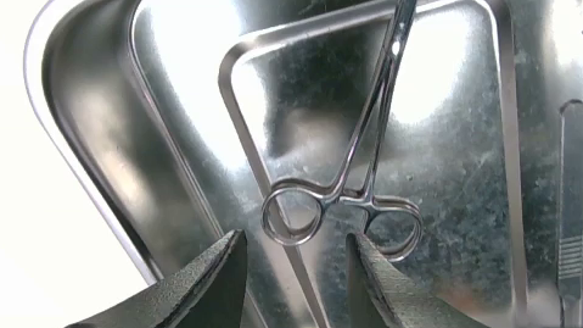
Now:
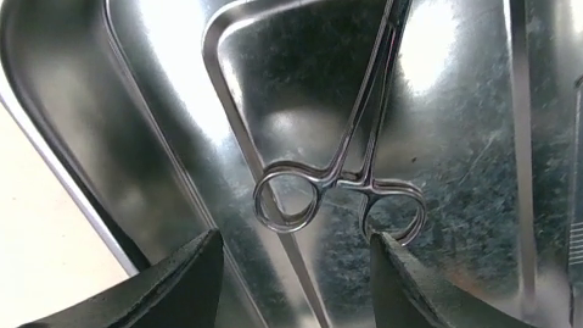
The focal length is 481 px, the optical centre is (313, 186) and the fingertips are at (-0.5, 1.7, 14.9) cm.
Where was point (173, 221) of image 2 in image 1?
[187, 233]
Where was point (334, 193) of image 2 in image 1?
[336, 208]
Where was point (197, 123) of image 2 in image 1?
[209, 142]
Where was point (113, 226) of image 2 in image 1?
[135, 238]
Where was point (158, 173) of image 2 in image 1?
[175, 188]
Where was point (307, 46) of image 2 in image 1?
[313, 74]
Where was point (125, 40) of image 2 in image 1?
[147, 68]
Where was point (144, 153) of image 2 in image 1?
[162, 169]
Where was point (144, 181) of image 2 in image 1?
[162, 195]
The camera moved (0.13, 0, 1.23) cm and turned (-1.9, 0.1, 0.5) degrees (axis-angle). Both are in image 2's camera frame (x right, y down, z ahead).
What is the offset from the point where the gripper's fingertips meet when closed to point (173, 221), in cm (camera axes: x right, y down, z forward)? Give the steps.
In image 1: (187, 233)
Lens distortion: small
Without the rotation = (187, 233) rotated by (1.9, -0.1, -0.5) degrees = (187, 218)
Parallax in x = 187 - 173 = 14 px
Pixels from centre = 187 - 313 = -126 px
Depth = (focal length * move right - pixels from centre * move ahead) / parallax = (481 * 0.13 - (-126) * 1.23) / 14 = (62.53 - (-154.98)) / 14 = 217.51 / 14 = 15.5 cm
Right of the camera = (x - centre x) * depth / focal length = (173 - 313) * 15.5 / 481 = -4.5 cm
Down from the camera = (y - centre y) * depth / focal length = (221 - 186) * 15.5 / 481 = 1.1 cm
From the fingertips = (right, down, depth) - fingertips = (-4.5, 1.1, 15.5) - (-0.5, 1.7, 14.9) = (-4.0, -0.6, 0.6) cm
Is that point where the fingertips would close? maybe
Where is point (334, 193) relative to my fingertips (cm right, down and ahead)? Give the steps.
In image 1: (336, 208)
Lens distortion: small
Without the rotation = (336, 208) rotated by (1.9, -0.1, -0.5) degrees = (335, 192)
Parallax in x = 335 - 334 = 1 px, too small to triangulate
Depth by eye ~ 17.1 cm
Right of the camera = (x - centre x) * depth / focal length = (334 - 313) * 17.1 / 481 = 0.7 cm
Down from the camera = (y - centre y) * depth / focal length = (193 - 186) * 17.1 / 481 = 0.2 cm
From the fingertips = (right, down, depth) - fingertips = (0.7, 0.2, 17.1) - (-0.5, 1.7, 14.9) = (1.2, -1.5, 2.2) cm
Is that point where the fingertips would close? no
